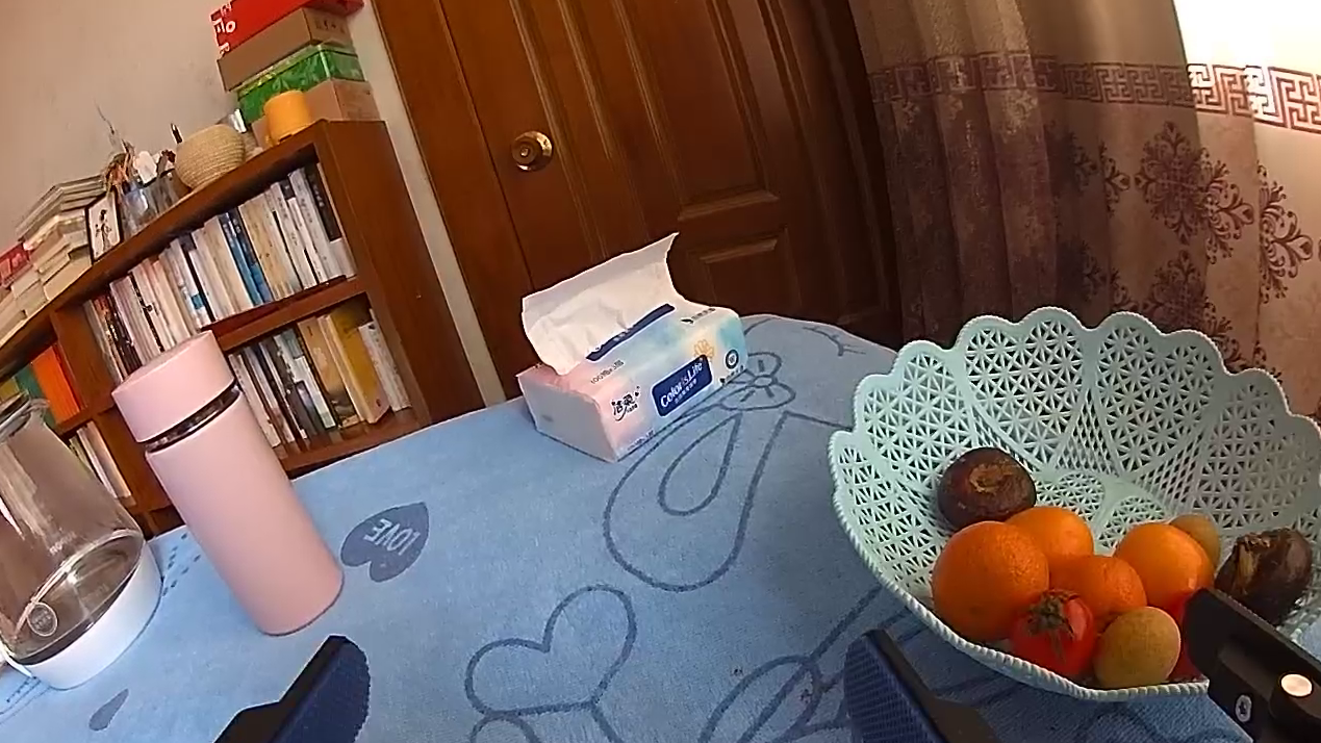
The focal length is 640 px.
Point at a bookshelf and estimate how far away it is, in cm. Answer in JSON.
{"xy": [395, 275], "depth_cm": 99.8}
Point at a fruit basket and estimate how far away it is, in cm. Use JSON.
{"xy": [1129, 426], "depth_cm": 22.8}
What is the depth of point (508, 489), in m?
0.386
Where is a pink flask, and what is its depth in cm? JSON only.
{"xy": [186, 411], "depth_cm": 25.9}
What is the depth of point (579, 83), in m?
0.982
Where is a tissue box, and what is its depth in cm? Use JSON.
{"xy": [650, 374], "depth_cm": 37.8}
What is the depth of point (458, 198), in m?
1.095
